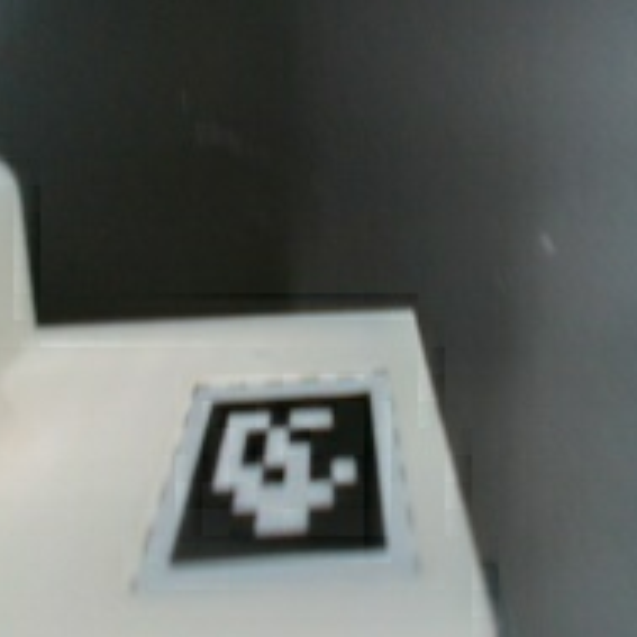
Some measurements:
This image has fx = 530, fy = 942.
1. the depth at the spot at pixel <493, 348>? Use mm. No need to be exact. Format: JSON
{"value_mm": 118}
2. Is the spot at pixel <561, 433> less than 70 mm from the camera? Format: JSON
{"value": false}
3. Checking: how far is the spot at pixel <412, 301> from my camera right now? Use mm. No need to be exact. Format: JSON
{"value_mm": 115}
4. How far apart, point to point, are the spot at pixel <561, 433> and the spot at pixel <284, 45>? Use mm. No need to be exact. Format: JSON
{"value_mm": 80}
